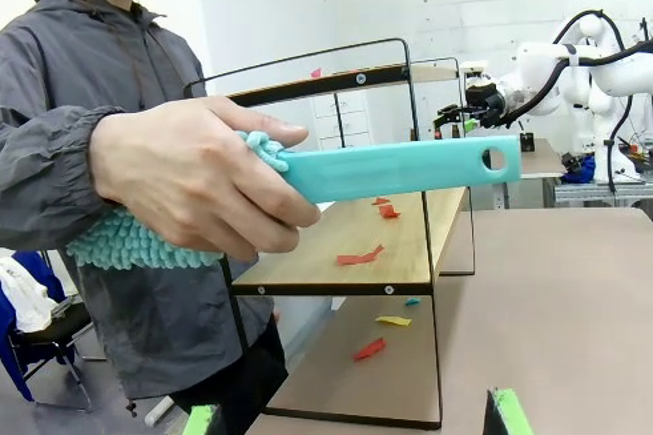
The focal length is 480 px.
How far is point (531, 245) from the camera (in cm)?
87.1
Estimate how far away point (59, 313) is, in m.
2.100
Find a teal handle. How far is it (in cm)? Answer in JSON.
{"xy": [398, 168], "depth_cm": 25.8}
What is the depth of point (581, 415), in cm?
42.3
